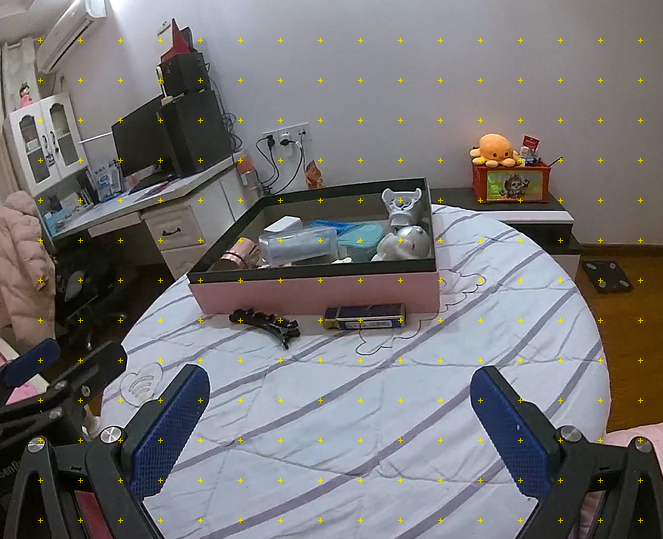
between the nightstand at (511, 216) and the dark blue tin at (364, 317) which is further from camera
The nightstand

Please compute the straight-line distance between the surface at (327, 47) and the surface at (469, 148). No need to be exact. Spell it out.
Seven hundred ninety-one millimetres

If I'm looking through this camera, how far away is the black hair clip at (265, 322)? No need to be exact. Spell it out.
Three hundred eighteen millimetres

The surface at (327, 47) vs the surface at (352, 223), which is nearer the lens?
The surface at (352, 223)

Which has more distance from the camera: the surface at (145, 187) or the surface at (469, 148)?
The surface at (145, 187)

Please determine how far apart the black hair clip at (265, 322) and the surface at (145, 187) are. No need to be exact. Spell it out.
One thousand five hundred eighty-five millimetres

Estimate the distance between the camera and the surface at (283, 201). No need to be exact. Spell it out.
Five hundred twenty millimetres

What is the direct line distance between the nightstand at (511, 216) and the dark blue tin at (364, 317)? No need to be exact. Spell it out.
One thousand twenty-one millimetres

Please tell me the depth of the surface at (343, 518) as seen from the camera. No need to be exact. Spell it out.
One hundred forty-seven millimetres

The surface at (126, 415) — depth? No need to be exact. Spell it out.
Two hundred forty-three millimetres

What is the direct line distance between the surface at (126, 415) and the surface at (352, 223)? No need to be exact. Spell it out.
Four hundred seven millimetres

